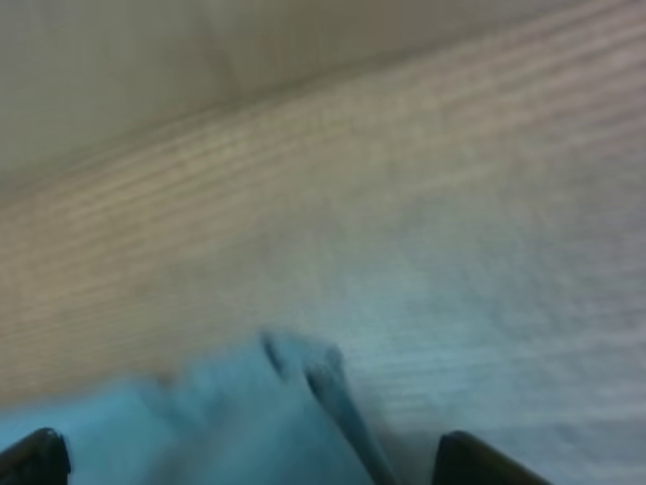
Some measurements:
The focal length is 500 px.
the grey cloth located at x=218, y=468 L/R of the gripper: Left
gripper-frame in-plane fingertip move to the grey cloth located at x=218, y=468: Left by 1.2 centimeters and down by 6.7 centimeters
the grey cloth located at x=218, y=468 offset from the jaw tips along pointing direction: 6.2 centimeters
